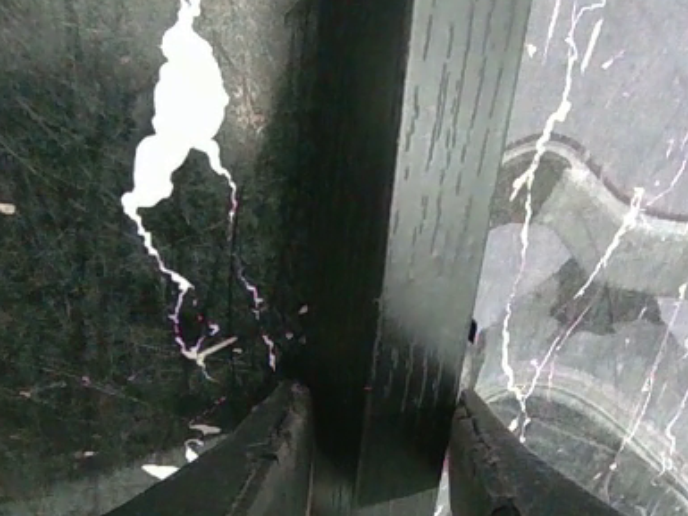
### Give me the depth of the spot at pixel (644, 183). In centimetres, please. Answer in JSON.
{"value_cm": 16.2}

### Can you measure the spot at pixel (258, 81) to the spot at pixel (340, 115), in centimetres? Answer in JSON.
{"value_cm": 1.3}

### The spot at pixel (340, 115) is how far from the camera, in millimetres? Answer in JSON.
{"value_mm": 116}

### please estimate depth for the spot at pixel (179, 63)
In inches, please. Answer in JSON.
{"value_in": 4.4}

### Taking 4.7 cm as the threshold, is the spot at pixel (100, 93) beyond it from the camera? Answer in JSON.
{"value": true}

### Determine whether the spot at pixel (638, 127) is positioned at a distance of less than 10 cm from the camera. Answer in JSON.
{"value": false}

